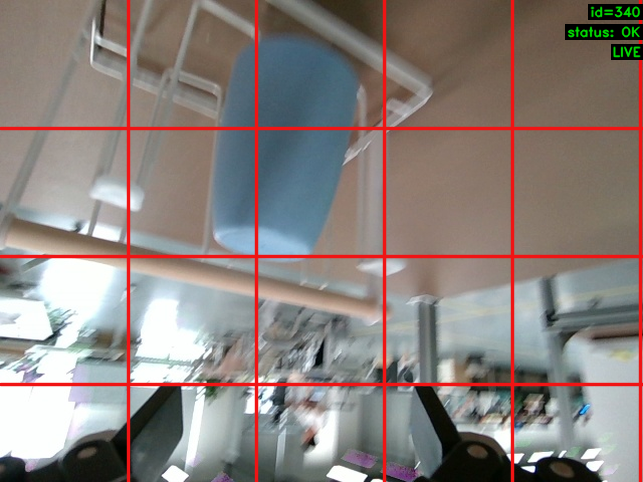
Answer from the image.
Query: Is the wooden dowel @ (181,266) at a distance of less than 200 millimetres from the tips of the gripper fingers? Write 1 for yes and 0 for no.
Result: 1
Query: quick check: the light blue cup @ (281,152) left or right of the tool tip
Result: left
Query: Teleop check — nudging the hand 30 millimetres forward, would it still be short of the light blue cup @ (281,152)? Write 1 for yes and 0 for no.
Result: 1
